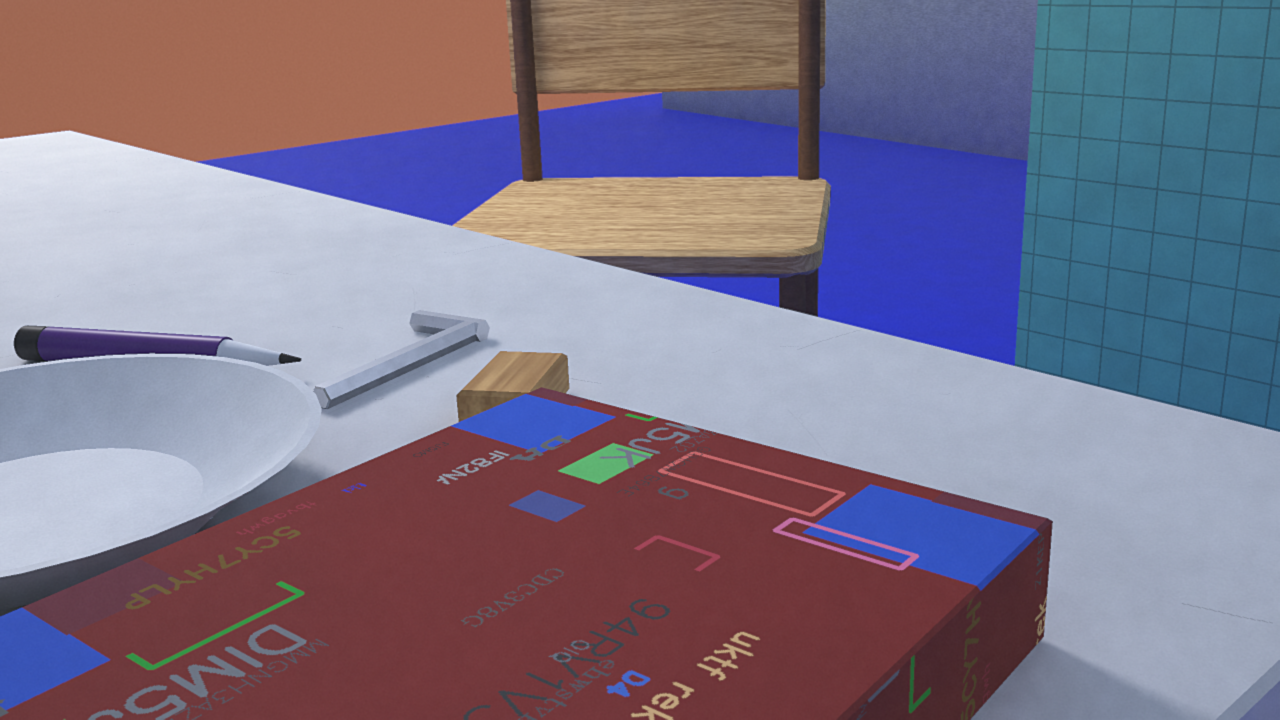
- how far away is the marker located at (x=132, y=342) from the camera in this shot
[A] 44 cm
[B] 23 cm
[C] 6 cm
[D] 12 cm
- [A]
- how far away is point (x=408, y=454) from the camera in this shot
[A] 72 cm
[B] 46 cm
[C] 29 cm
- [C]
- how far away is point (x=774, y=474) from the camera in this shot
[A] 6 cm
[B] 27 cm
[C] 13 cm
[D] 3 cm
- [B]
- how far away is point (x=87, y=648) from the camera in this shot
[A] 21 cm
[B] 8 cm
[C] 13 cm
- [A]
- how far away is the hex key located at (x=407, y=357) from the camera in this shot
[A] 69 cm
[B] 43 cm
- [B]
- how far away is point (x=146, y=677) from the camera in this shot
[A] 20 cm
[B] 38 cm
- [A]
